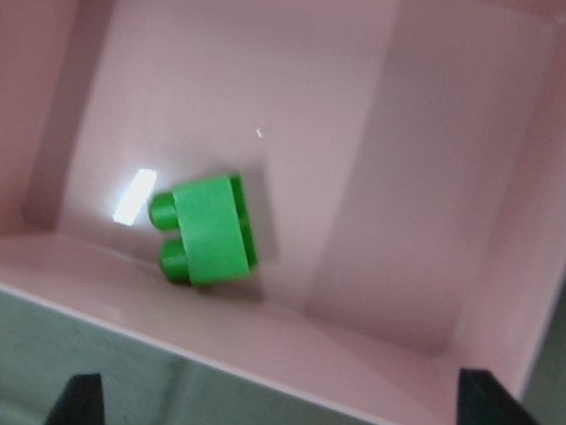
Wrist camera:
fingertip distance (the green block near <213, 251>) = 197mm
